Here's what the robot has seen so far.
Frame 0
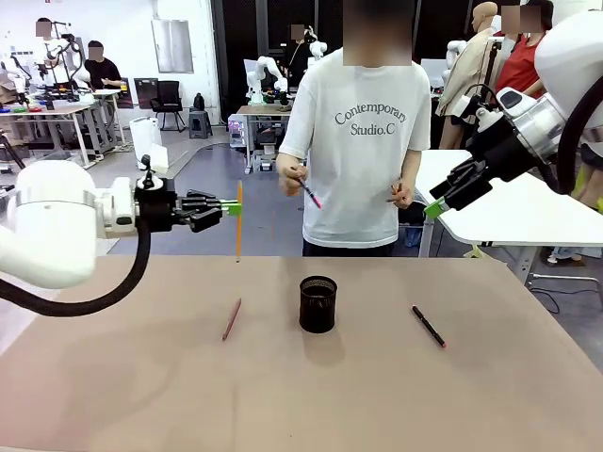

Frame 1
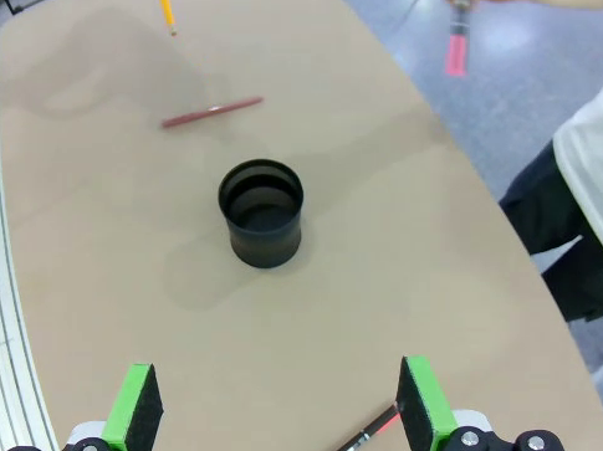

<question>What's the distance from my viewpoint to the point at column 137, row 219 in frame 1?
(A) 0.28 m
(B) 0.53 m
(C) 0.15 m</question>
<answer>(B) 0.53 m</answer>
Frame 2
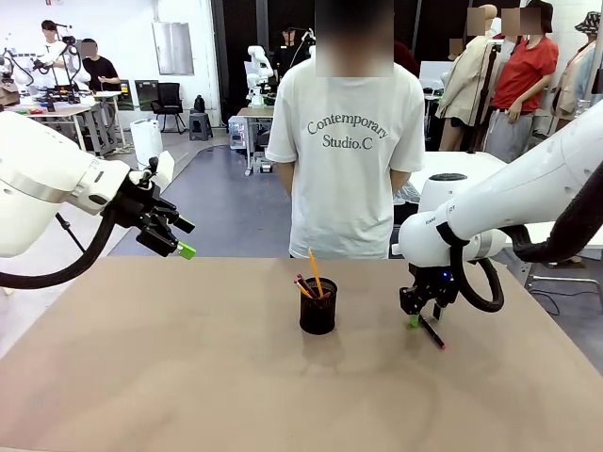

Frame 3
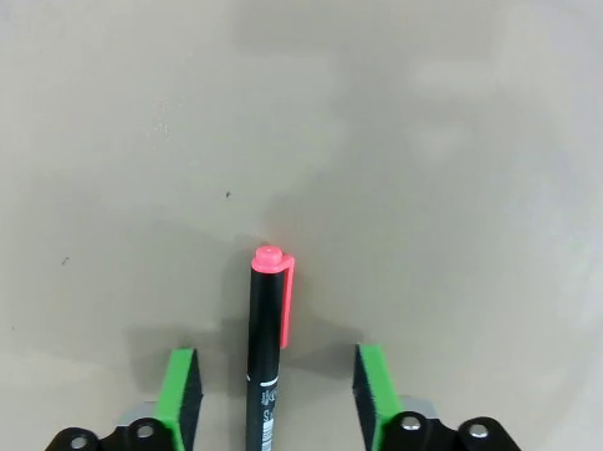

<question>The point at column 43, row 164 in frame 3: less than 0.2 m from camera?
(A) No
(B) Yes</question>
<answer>(B) Yes</answer>
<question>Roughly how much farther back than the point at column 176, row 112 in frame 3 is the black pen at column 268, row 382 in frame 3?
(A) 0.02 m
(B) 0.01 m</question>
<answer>(A) 0.02 m</answer>
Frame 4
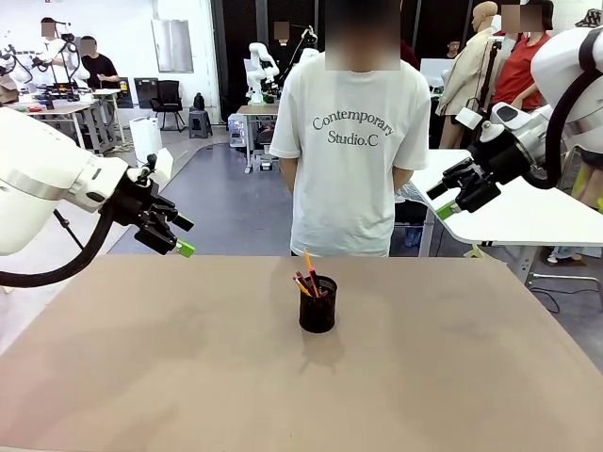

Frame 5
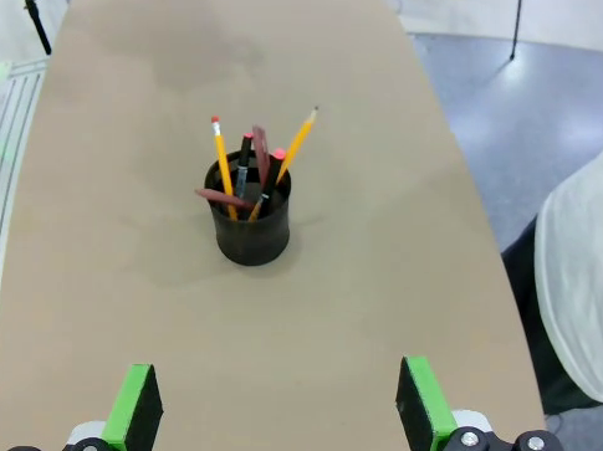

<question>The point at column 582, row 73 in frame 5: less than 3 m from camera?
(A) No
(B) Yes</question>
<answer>(B) Yes</answer>
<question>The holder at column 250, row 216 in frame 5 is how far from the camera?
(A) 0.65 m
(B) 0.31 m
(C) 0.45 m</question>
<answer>(C) 0.45 m</answer>
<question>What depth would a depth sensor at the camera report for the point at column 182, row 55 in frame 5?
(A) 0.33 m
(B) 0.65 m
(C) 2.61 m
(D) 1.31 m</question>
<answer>(B) 0.65 m</answer>
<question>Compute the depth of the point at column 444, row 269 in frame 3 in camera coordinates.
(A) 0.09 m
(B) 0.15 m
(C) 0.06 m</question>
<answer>(B) 0.15 m</answer>
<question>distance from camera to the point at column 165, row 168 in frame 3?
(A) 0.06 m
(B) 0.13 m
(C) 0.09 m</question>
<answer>(B) 0.13 m</answer>
